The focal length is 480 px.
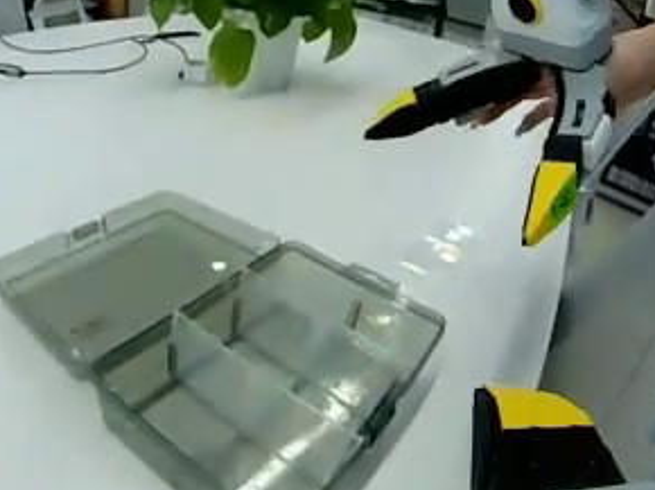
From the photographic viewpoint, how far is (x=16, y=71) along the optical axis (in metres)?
0.63

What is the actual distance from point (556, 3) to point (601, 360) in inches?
9.45

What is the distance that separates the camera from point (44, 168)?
404 millimetres

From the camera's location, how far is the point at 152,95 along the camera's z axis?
2.044 feet

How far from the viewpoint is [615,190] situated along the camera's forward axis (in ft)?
8.36

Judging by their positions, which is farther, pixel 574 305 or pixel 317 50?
pixel 317 50

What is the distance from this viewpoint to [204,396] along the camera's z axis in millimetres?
247

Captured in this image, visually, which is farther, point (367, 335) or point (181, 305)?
point (367, 335)

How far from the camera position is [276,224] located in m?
0.41

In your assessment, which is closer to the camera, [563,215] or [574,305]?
[563,215]

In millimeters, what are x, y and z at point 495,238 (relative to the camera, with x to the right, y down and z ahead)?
(172, -3, 466)

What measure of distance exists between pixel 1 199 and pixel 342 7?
1.730 ft

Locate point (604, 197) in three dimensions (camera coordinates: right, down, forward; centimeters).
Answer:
(173.9, -22.8, 259.5)

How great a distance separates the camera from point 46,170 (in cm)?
40.2

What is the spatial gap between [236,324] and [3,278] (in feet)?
0.48

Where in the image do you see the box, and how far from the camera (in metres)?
(285, 337), 0.299 metres

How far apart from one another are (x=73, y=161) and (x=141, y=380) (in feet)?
0.98

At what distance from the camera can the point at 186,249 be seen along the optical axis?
1.028 feet
